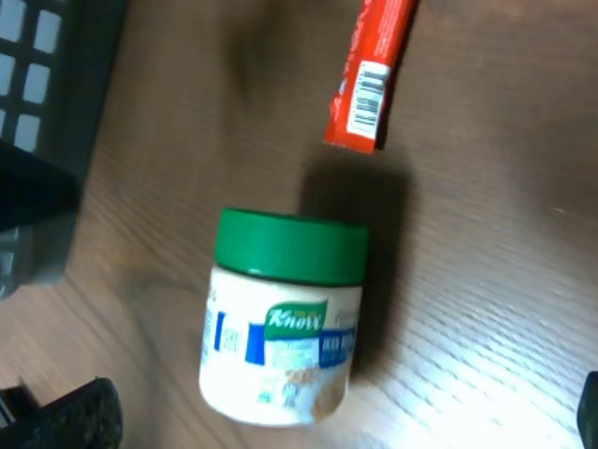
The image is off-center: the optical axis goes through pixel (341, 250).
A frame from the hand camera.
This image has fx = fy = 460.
Starting at the gripper's fingertips, how far do you go along each camera axis (x right, y forward, z up) to get to the orange packet? Answer in m as x, y, z. (0.017, 0.111, 0.132)
I'm trying to figure out where the green ribbed lid is compared to the tips of the gripper fingers. Can you give me x, y, z in m? The axes follow the camera: x right, y forward, z up. (-0.020, 0.077, 0.036)
If the gripper's fingertips are the origin and the axes are the camera's (x right, y forward, z up), what are the barcode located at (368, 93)'s coordinates in m? (0.013, 0.114, 0.107)
